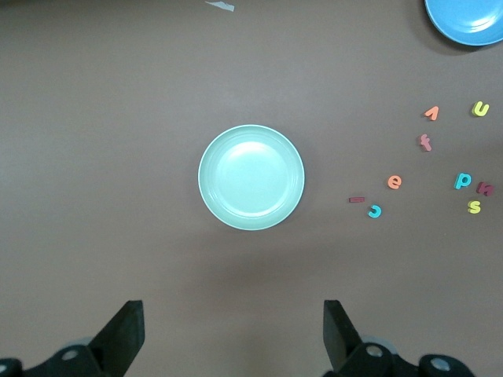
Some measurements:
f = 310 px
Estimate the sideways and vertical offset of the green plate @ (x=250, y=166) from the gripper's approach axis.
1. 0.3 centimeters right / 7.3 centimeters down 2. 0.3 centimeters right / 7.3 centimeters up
2
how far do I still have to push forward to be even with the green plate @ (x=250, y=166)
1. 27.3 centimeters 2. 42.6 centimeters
2
